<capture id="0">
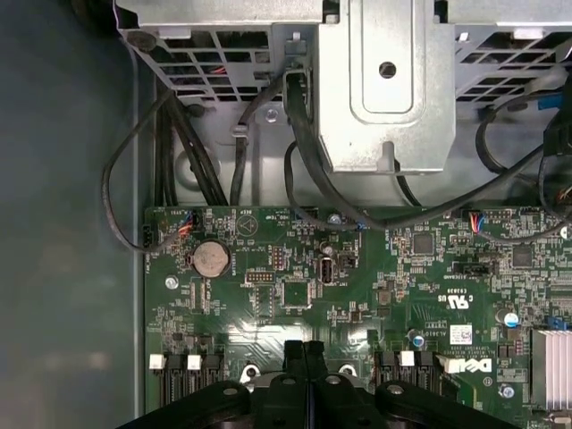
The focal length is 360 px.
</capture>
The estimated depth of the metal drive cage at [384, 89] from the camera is 4.9 inches.
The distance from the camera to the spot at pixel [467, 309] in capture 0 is 8.1 inches.
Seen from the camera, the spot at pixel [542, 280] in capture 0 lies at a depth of 8.1 inches.
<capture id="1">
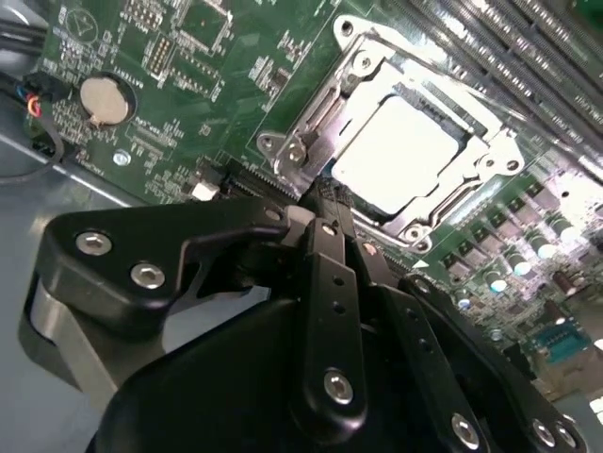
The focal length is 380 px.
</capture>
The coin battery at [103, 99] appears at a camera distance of 6.1 inches.
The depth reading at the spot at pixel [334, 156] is 6.3 inches.
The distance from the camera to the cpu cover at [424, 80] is 5.7 inches.
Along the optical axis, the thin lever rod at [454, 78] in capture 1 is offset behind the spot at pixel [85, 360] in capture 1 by 3.1 inches.
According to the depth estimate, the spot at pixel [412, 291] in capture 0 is 8.1 inches from the camera.
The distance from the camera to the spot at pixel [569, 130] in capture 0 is 5.8 inches.
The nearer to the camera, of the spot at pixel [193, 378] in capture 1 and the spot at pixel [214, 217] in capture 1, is the spot at pixel [193, 378] in capture 1.
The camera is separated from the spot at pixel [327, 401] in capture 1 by 2.3 inches.
